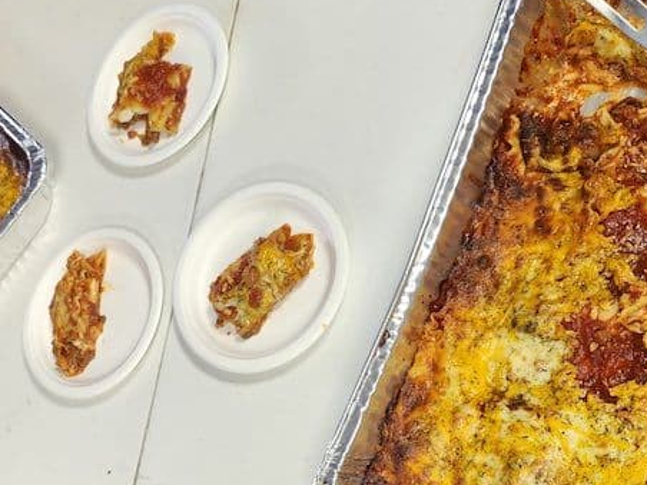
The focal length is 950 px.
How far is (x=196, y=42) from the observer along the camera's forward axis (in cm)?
176

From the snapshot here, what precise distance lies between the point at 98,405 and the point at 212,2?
30.2 inches

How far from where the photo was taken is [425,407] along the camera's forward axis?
51.4 inches

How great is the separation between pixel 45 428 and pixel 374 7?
0.92 m

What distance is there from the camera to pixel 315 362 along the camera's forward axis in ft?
4.76

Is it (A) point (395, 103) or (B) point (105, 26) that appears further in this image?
(B) point (105, 26)

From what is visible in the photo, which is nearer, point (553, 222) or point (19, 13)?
point (553, 222)

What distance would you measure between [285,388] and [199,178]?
1.42 feet

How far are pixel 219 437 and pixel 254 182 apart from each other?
17.1 inches

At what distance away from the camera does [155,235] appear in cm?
167

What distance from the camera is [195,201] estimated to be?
1661mm

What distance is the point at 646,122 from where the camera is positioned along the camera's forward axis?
135 centimetres

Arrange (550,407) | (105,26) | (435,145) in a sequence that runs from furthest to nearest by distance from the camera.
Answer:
(105,26) > (435,145) > (550,407)

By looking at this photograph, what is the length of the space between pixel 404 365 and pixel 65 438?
2.18 feet

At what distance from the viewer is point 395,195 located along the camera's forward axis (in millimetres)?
1503

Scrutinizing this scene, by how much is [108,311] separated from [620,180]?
0.86 metres

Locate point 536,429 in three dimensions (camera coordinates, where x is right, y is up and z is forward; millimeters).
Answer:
(273, -245, 1267)

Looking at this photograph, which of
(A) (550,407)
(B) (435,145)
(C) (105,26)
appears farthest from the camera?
(C) (105,26)

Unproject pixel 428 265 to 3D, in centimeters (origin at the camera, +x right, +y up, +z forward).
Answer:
(14, -3, 130)

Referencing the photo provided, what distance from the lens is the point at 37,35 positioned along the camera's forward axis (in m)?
1.94

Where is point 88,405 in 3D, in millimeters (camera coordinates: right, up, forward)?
(-412, -286, 1613)

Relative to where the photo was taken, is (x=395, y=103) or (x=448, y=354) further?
(x=395, y=103)

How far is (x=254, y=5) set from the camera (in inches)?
68.2
